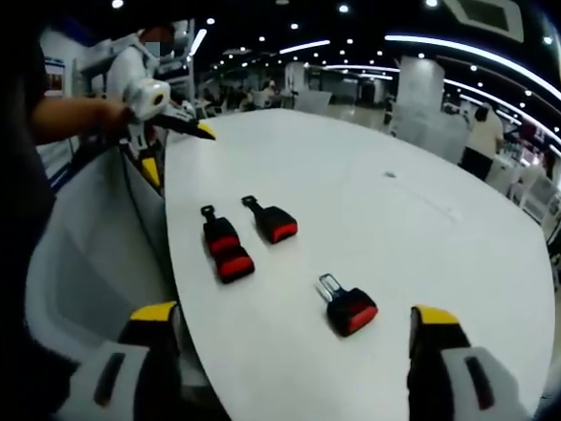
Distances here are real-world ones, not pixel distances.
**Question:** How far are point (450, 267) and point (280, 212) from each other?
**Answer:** The distance of point (450, 267) from point (280, 212) is about 332 mm.

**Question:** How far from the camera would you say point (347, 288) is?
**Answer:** The picture puts point (347, 288) at a depth of 251 mm.

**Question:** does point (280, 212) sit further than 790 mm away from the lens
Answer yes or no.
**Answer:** No.

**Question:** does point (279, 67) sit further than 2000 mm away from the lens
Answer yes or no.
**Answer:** Yes.

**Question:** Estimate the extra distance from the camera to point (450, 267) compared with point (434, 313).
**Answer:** Point (450, 267) is farther from the camera than point (434, 313) by 189 mm.

